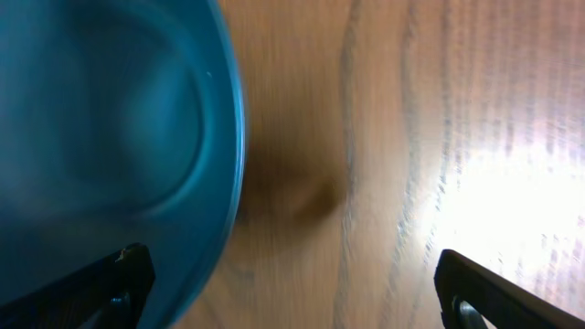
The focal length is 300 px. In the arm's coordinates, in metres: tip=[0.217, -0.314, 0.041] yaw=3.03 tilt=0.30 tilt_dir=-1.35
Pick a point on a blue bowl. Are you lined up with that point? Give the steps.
Blue bowl: pixel (122, 124)
Going straight down, the gripper lands at: (301, 219)
Error right in the image: about -0.088 m
Error up in the image: about 0.047 m
Image right, in the arm's axes = (cos(yaw), sin(yaw)) = (cos(3.03), sin(3.03)) = (-0.994, 0.111)
Image up, in the arm's axes = (-sin(yaw), cos(yaw)) = (-0.111, -0.994)
Move = error right * image right + error up * image up = -0.088 * (-0.994, 0.111) + 0.047 * (-0.111, -0.994) = (0.082, -0.056) m
Goal = tip + move = (0.217, -0.314) + (0.082, -0.056) = (0.299, -0.370) m
Distance to move = sqrt(0.082^2 + (-0.056)^2) = 0.099 m
Lined up (within 0.02 m)? 0.099 >= 0.02, so no
